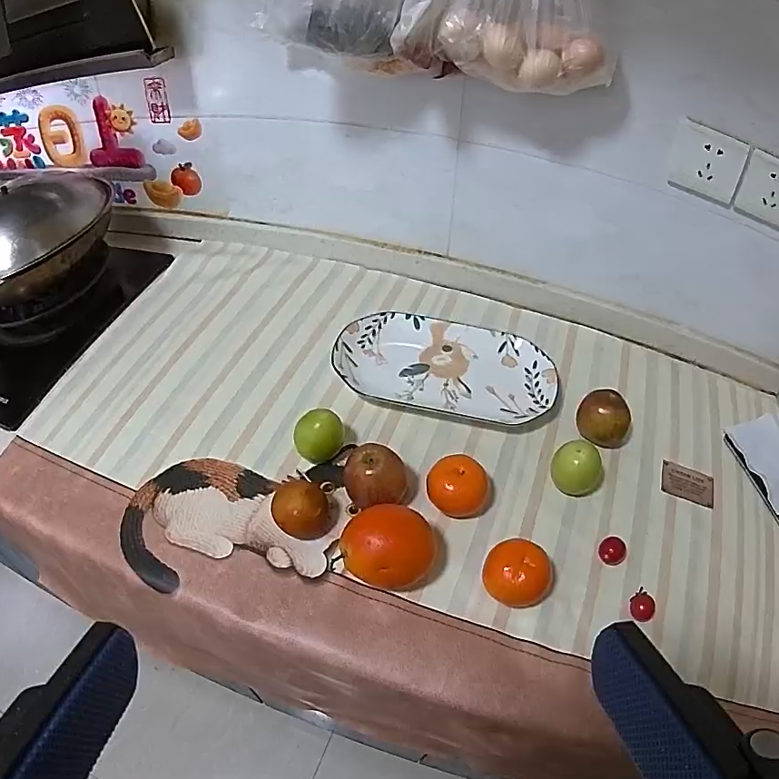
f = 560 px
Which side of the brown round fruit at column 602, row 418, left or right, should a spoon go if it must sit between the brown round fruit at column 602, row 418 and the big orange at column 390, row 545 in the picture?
left
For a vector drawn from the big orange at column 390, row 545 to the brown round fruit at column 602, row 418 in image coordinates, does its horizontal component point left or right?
right
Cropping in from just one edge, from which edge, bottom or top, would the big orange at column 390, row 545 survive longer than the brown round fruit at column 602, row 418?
top
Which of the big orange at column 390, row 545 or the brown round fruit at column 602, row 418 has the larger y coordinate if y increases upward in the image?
the brown round fruit
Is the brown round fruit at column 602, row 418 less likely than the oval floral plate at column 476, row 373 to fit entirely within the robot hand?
no
